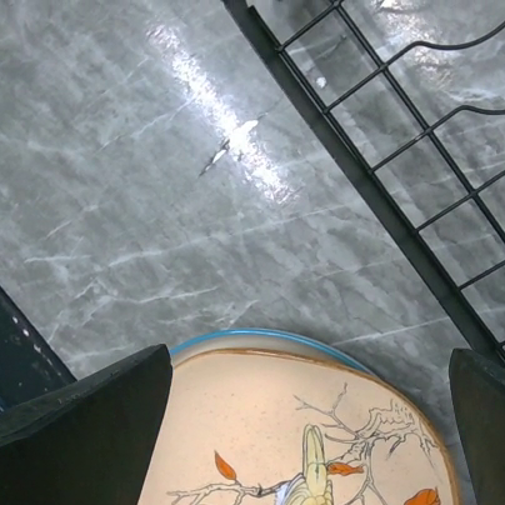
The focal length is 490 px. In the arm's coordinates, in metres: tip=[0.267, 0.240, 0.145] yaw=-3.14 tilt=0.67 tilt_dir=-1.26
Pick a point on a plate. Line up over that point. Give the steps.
Plate: at (304, 489)
Spot straight below the gripper: (373, 274)
Error right in the picture ≈ -0.036 m
Error up in the picture ≈ -0.132 m
Picture right, in the arm's axes = (cos(yaw), sin(yaw)) = (cos(-3.14), sin(-3.14)) = (-1.000, -0.002)
Picture up, in the arm's axes = (-sin(yaw), cos(yaw)) = (0.002, -1.000)
Move = error right × picture right + error up × picture up = -0.036 × (-1.000, -0.002) + (-0.132) × (0.002, -1.000) = (0.036, 0.132) m
Goal = tip + move = (0.267, 0.240) + (0.036, 0.132) = (0.303, 0.372) m
Distance to move = √(0.036² + 0.132²) = 0.137 m
Already lined up (within 0.02 m)? 0.137 ≥ 0.02, so no
